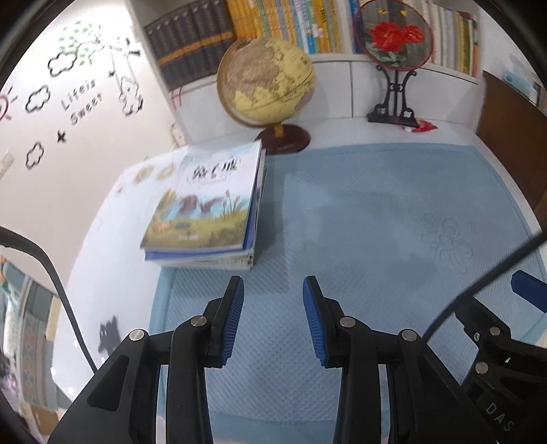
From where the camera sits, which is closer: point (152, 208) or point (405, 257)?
point (405, 257)

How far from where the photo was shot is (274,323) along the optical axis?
0.746 ft

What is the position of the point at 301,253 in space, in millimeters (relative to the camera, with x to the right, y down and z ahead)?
(40, 35, 275)

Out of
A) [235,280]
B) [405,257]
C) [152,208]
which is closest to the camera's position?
[235,280]

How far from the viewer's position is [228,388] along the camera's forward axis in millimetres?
187

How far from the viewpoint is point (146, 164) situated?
58.4cm

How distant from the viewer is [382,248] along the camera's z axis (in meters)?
0.253

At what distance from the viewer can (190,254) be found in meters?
0.244

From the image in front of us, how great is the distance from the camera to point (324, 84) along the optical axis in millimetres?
425

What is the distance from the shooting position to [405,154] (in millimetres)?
353

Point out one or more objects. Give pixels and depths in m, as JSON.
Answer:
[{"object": "blue mat", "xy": [376, 211], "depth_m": 0.289}, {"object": "globe", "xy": [270, 85], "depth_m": 0.282}]

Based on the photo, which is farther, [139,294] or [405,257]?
[139,294]

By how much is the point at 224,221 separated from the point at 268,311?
12.3 centimetres

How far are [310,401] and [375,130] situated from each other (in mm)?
547

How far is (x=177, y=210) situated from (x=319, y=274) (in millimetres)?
219

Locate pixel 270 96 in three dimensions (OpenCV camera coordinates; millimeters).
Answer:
(-1, -215, 298)

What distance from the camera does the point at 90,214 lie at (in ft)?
3.406

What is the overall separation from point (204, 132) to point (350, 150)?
402mm
